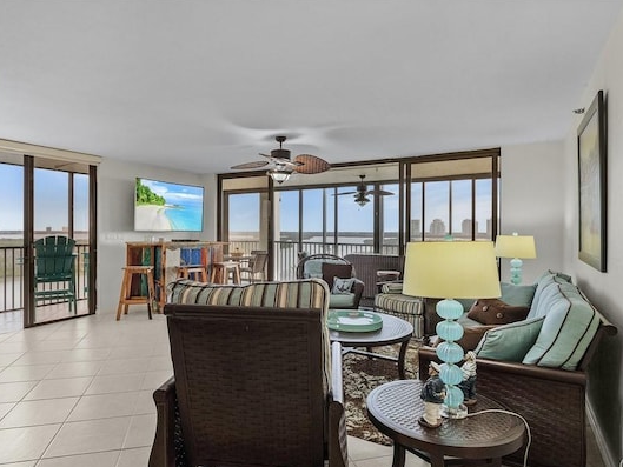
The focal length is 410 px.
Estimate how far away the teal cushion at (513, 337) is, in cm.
207.8
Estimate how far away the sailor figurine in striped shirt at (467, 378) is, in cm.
181.8
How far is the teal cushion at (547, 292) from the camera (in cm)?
276.3
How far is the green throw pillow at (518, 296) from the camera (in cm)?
349.8
